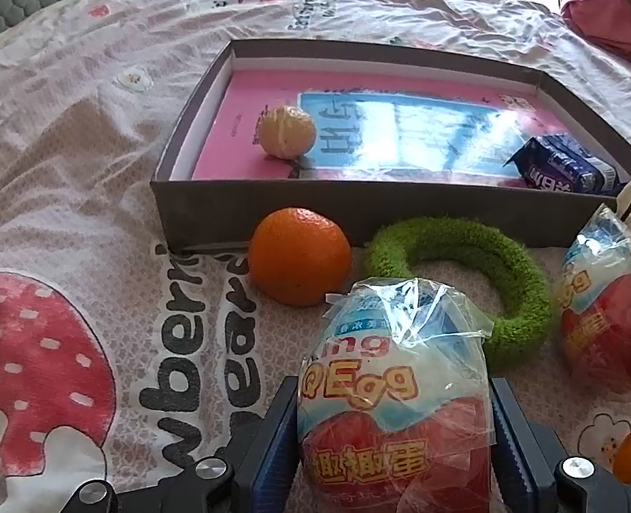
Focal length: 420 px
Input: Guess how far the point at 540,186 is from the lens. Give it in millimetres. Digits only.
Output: 225
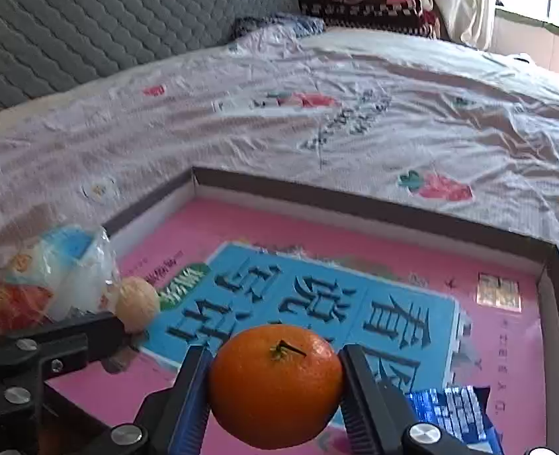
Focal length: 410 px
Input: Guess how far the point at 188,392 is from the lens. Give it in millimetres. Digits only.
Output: 89
